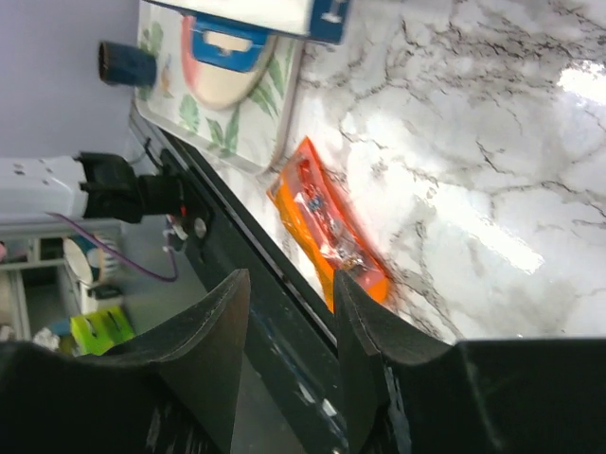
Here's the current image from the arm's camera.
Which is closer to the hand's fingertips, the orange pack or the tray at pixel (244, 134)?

That would be the orange pack.

